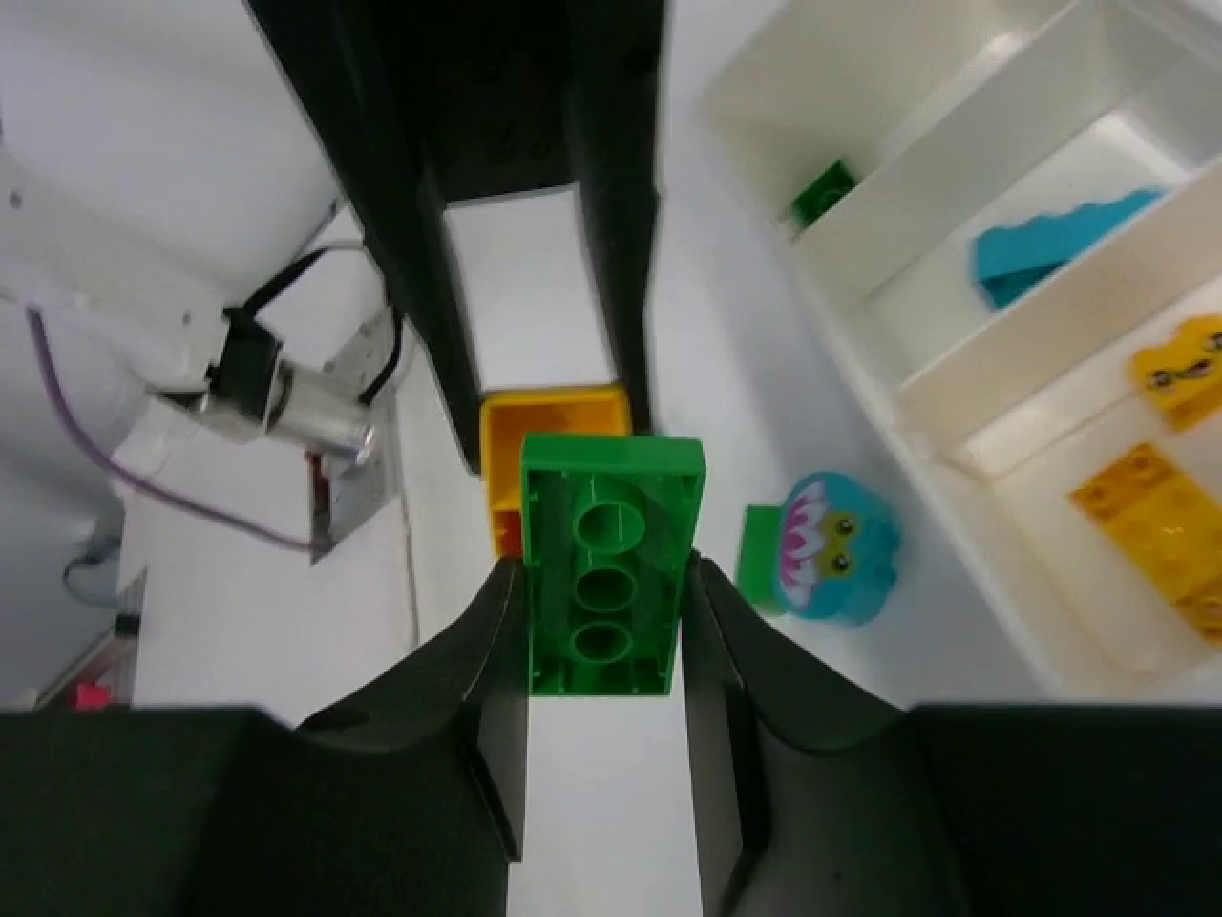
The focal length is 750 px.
Looking at the cyan-blue lego at pixel column 842, row 539, how wide is it?
Answer: about 4.8 centimetres
With the gripper opened to 7 centimetres, will the green lego at pixel column 608, row 501 fit between the fingers?
Answer: yes
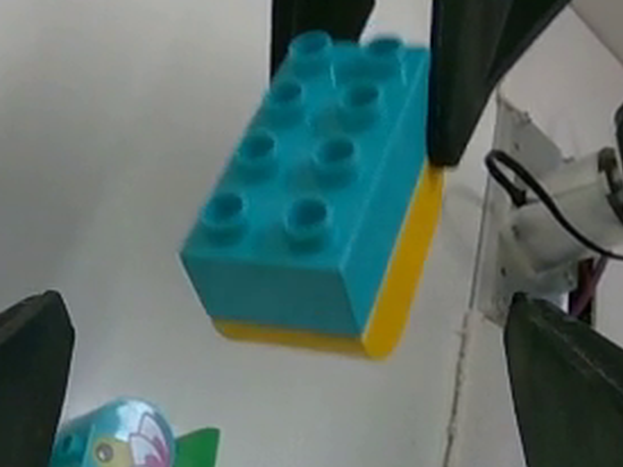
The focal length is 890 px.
Looking at the cyan lego brick at pixel column 297, row 230, how wide is it?
Answer: about 3.5 centimetres
